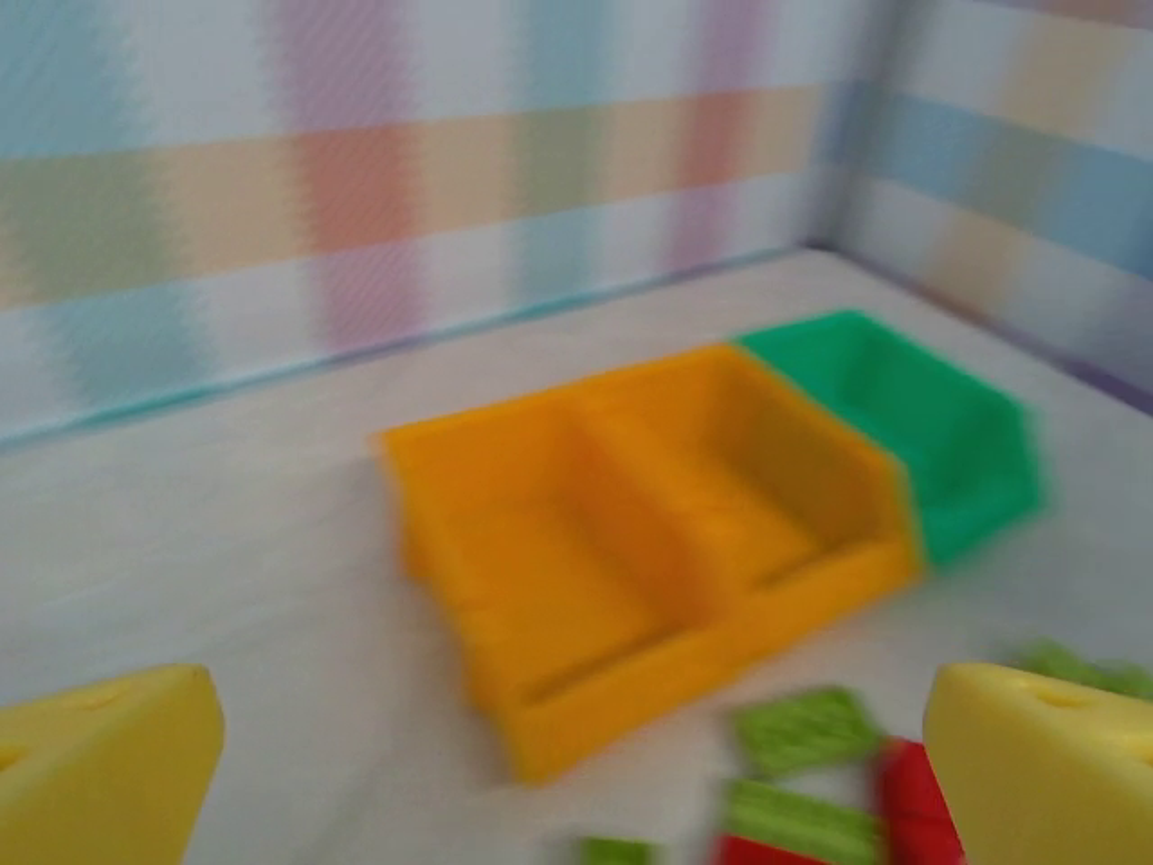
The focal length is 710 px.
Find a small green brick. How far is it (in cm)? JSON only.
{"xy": [815, 728], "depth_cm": 32.6}
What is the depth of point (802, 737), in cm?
32.0
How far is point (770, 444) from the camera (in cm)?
44.6
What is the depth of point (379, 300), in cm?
57.5
